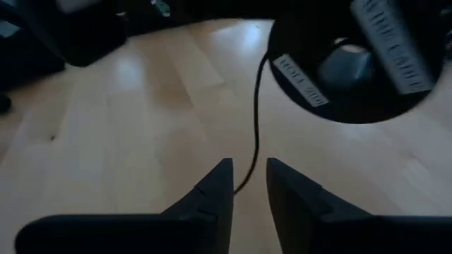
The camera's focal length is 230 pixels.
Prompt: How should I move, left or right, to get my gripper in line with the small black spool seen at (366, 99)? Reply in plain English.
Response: Looks like right.

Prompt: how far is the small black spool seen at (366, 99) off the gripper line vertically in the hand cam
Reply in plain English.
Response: Roughly 33 millimetres up.

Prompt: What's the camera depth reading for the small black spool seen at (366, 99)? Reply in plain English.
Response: The small black spool seen at (366, 99) sits about 96 millimetres away.

